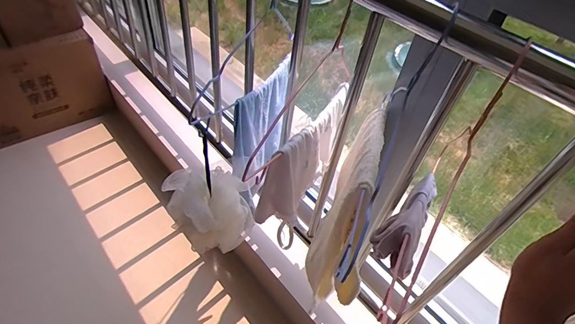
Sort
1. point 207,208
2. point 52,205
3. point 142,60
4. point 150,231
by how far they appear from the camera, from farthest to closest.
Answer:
1. point 52,205
2. point 142,60
3. point 150,231
4. point 207,208

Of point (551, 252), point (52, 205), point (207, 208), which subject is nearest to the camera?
point (551, 252)

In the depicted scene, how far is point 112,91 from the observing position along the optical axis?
133.7cm

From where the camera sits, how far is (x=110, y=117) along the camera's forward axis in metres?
1.40

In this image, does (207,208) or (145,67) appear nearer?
(207,208)

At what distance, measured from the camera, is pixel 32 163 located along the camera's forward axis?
4.309ft

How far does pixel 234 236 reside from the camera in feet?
1.91

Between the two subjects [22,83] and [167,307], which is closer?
[167,307]

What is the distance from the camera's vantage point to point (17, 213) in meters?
1.40

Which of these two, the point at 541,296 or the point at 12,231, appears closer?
the point at 541,296

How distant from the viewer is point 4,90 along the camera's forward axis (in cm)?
112.8

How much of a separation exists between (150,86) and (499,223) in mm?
1394

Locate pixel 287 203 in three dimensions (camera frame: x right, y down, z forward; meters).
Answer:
(0.000, 0.062, 0.510)

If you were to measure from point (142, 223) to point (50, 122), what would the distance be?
0.60 metres

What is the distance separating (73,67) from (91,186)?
429 mm

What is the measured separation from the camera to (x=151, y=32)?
1262 mm

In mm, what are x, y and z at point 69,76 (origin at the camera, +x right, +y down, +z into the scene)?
(-771, -303, 1213)

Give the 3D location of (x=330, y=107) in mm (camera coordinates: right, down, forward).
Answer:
(78, -99, 619)

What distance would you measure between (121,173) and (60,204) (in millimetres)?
426

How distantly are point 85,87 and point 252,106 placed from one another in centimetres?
99.9

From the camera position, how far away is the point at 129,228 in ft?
3.45

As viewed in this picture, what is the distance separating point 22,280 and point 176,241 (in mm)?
867

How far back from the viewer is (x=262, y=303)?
3.119ft
